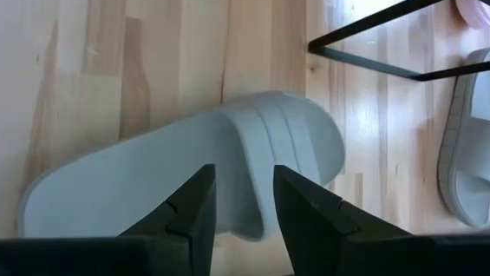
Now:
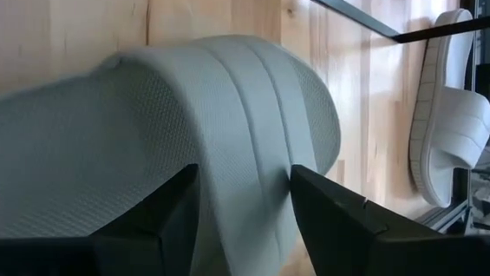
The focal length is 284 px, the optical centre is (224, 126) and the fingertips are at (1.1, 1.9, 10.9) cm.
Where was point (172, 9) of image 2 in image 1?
[235, 78]
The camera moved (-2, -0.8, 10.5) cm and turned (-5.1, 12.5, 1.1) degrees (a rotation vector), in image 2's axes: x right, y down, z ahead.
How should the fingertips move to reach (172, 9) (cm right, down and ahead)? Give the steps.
Match in image 1: (235, 78)
Lens distortion: small
Corrected for the turn = (235, 78) rotated by (5.1, -12.5, -1.1) degrees = (171, 51)
Parallax in y = 51 - 9 = 42 px
Pixels from centre = 51 - 126 = -75 px
Depth = (focal length × move down - pixels from centre × move ahead) / parallax = (284 × (-0.8) - (-75) × 10.5) / 42 = (-227.2 - (-787.5)) / 42 = 560.3 / 42 = 13.3 cm
Right of the camera = (x - centre x) × depth / focal length = (172 - 224) × 13.3 / 284 = -2.4 cm
Down from the camera = (y - centre y) × depth / focal length = (9 - 126) × 13.3 / 284 = -5.5 cm
From the fingertips = (right, down, depth) - fingertips = (-2.4, -5.5, 13.3) - (1.1, 1.9, 10.9) = (-3.5, -7.4, 2.4) cm
Would closing now pinch that exact spot? no
